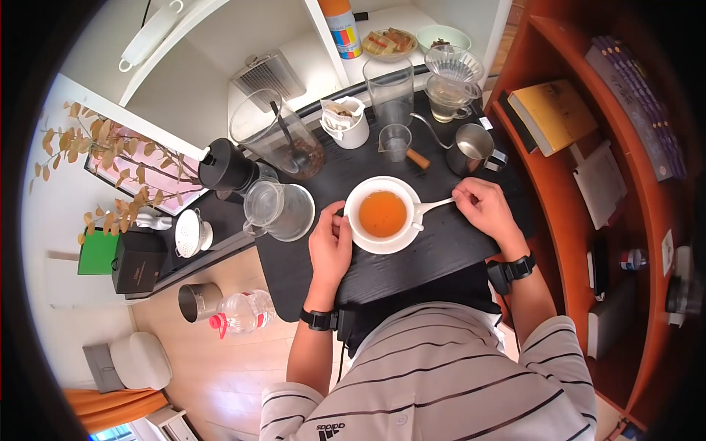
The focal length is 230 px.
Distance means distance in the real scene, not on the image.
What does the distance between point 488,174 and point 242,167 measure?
0.681 metres

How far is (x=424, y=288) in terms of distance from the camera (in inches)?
20.82

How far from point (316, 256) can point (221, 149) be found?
25.4 cm

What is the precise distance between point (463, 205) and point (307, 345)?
370mm

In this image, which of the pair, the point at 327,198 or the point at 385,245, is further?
the point at 327,198

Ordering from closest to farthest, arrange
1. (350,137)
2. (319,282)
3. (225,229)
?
(319,282) → (350,137) → (225,229)

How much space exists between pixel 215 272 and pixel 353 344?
50.86 inches

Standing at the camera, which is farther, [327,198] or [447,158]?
[327,198]

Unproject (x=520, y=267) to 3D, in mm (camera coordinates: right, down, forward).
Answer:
(272, 70, 330)

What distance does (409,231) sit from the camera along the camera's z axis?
15.80 inches

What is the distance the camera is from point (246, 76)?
0.343m

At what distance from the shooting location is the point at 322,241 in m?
0.371

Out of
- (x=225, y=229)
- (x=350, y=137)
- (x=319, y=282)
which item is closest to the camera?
(x=319, y=282)

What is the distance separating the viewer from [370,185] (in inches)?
14.71

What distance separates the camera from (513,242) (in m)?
0.337

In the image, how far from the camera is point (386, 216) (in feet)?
1.296

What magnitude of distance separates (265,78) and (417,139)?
0.358m

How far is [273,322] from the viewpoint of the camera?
110.0 centimetres

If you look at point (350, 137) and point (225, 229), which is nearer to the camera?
point (350, 137)

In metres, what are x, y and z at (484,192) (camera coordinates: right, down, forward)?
(0.197, -0.060, 0.338)

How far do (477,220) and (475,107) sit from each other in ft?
0.920

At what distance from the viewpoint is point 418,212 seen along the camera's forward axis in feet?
1.325

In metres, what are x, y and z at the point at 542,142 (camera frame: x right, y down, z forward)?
(0.412, -0.201, 0.381)
